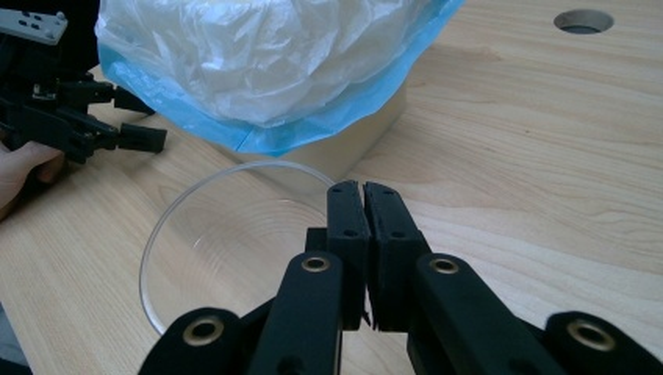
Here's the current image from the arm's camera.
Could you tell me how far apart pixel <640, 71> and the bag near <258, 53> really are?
32 centimeters
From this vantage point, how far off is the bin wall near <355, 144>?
26 centimeters
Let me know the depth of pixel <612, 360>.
5 centimeters
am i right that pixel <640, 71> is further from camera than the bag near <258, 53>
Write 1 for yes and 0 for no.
1
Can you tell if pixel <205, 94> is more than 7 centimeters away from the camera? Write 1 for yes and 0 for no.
1
